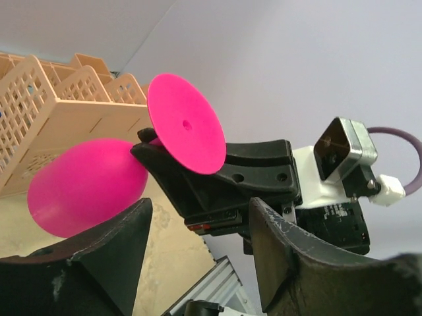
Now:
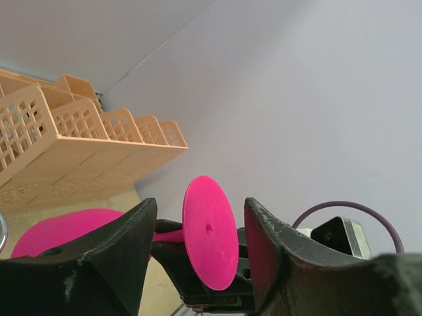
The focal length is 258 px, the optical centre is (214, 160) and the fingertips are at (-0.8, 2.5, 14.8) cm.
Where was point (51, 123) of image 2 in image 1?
[49, 88]
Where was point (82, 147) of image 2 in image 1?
[84, 111]
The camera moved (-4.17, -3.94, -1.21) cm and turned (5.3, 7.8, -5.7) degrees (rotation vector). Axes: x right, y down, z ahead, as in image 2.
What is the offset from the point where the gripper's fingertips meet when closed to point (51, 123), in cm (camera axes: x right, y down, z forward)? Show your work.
Match in image 1: (49, 88)
Lens distortion: small
Without the rotation = (49, 88) rotated by (-5.3, -7.8, 5.7) degrees = (8, 88)
Parallax in x = 8 − 51 = -43 px
Pixels from centre = 8 − 214 = -206 px
Depth = (focal length × move right − pixels from centre × move ahead) / parallax = (258 × (-4.17) − (-206) × (-1.21)) / (-43) = (-1075.86 − 249.26) / (-43) = -1325.12 / (-43) = 30.8 cm
Right of the camera ≈ -19.7 cm
Down from the camera ≈ -4.5 cm
Offset = (right, down, depth) − fingertips = (-19.7, -4.5, 30.8) − (-0.8, 2.5, 14.8) = (-18.9, -7.0, 16.0) cm
Is that point where the fingertips would close? no
